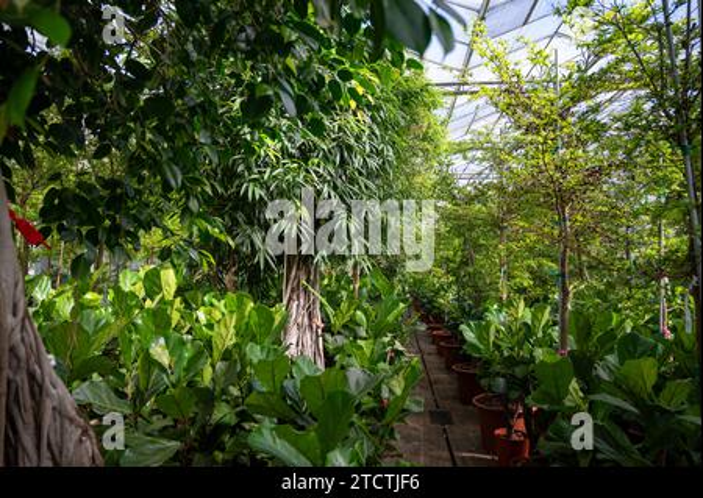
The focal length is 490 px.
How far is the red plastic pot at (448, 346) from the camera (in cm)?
468.0
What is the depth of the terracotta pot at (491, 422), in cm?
249.0
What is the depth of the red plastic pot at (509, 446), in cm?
219.9
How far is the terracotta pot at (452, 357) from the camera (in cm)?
443.4
